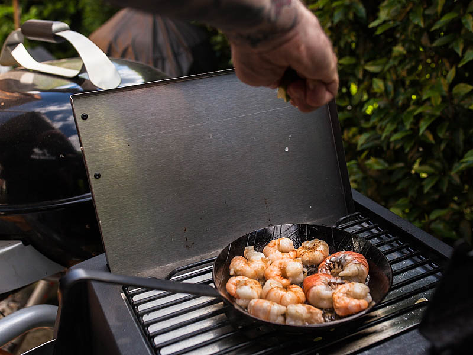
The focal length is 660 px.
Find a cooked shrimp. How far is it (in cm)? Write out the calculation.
Position in the image: (346, 266)
Opposite edges: (321, 262), (368, 269)
Apparent size = sqrt((368 - 321)**2 + (269 - 262)**2) = 48 px
True size ~ 6.3 cm
Depth = focal length * true size / apparent size = 660 * 6.3 / 48 = 86.6 cm
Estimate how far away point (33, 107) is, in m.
1.07
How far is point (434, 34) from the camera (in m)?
1.26
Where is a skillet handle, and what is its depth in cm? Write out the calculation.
Position in the image: (134, 281)
Opposite edges: (64, 276), (219, 293)
Apparent size = sqrt((219 - 64)**2 + (293 - 276)**2) = 156 px
True size ~ 18.5 cm
Depth = focal length * true size / apparent size = 660 * 18.5 / 156 = 78.3 cm
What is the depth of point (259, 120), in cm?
105.0
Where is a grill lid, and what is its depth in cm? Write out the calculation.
Position in the image: (203, 167)
Opposite edges: (87, 172), (343, 160)
Apparent size = sqrt((343 - 87)**2 + (172 - 160)**2) = 256 px
True size ~ 39.5 cm
Depth = focal length * true size / apparent size = 660 * 39.5 / 256 = 101.8 cm
